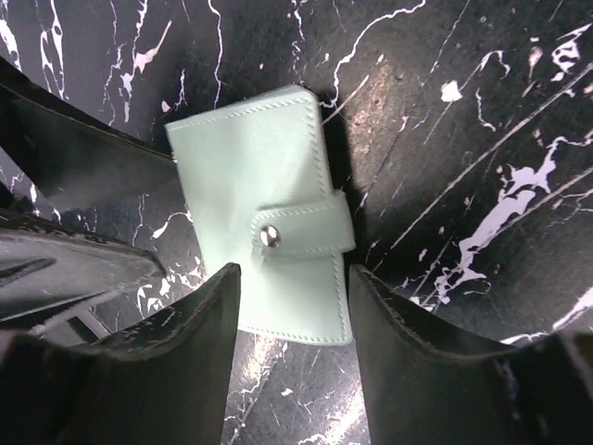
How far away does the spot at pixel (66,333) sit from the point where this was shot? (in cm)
33.4 cm
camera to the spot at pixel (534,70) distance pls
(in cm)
10.2 cm
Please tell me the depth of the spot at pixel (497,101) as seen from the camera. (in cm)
10.9 cm
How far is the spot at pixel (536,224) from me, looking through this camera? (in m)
0.113 m
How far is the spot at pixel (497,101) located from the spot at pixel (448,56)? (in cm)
2.0 cm
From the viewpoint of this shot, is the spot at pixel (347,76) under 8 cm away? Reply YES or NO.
NO
